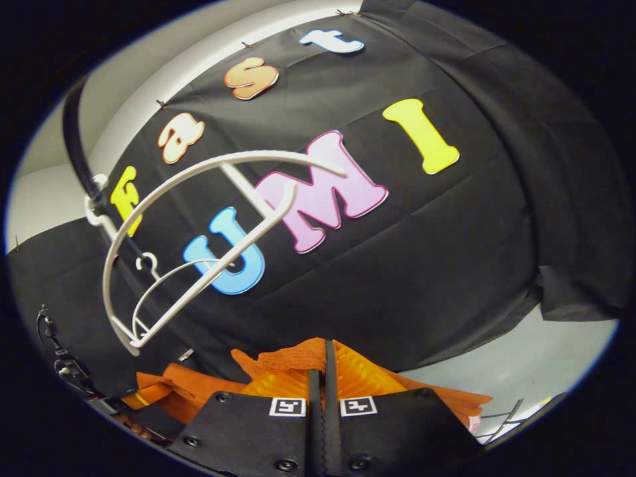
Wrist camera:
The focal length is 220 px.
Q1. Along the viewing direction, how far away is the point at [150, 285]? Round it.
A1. 76 cm

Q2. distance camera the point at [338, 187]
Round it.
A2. 58 cm

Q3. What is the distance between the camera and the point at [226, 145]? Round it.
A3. 61 cm

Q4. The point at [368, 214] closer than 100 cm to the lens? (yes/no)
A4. yes

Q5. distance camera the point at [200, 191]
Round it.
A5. 64 cm

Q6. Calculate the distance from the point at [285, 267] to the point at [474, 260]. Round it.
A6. 65 cm

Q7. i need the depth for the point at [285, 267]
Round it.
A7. 65 cm

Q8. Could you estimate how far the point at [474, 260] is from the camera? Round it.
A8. 59 cm

